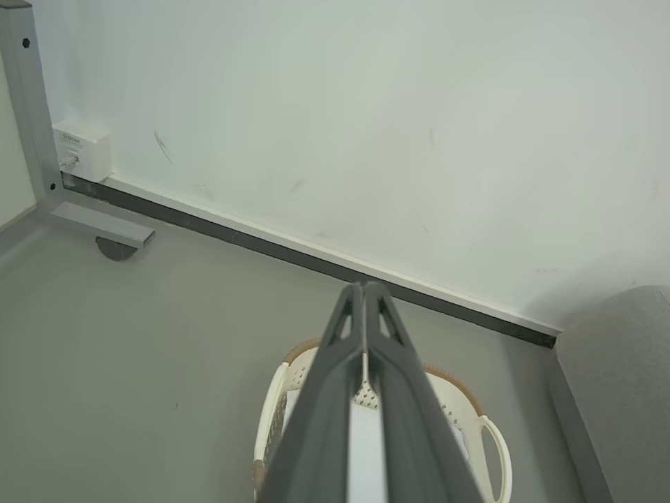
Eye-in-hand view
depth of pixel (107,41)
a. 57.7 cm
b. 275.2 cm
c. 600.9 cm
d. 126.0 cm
a
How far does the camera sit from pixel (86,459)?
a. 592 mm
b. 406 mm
b
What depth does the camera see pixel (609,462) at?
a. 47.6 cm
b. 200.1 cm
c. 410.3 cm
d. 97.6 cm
a
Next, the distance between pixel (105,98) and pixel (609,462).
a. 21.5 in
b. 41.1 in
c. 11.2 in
b
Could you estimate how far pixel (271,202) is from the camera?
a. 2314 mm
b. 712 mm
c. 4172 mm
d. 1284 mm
b
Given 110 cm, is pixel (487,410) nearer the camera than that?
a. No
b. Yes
b
